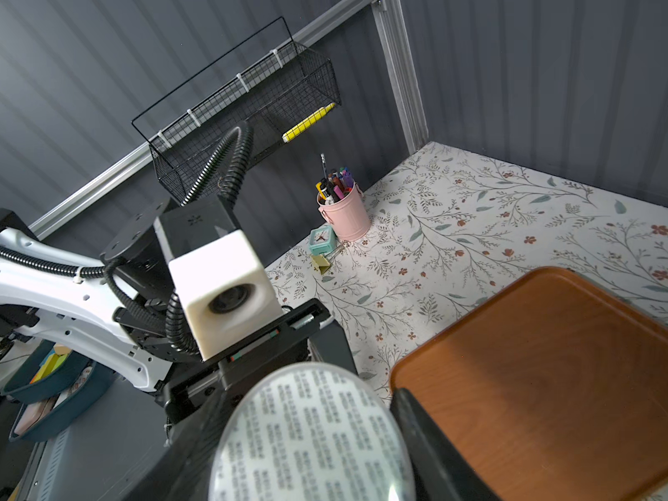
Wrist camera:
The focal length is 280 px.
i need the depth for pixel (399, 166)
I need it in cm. About 79.9 cm.
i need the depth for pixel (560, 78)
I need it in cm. About 46.0 cm.
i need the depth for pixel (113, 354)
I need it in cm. About 38.5 cm.
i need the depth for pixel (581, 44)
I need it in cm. About 41.4 cm.
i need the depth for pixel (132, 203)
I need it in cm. About 59.6 cm.
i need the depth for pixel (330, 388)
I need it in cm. About 8.3 cm.
